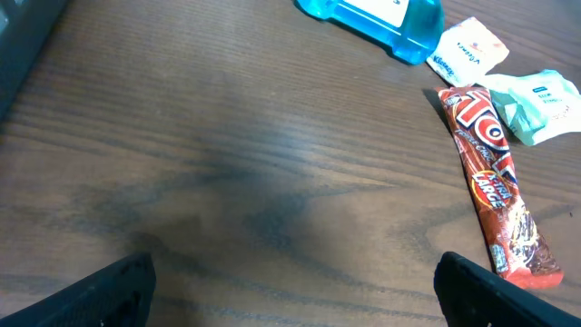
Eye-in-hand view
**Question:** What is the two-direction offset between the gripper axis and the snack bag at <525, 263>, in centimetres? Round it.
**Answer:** 17 centimetres to the right, 9 centimetres down

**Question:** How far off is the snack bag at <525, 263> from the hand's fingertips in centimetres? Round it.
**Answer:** roughly 21 centimetres

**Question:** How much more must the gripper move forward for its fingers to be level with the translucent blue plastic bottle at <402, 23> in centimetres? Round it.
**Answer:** roughly 21 centimetres

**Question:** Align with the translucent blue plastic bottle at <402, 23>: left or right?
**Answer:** right

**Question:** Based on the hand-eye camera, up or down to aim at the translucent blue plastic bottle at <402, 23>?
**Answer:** up

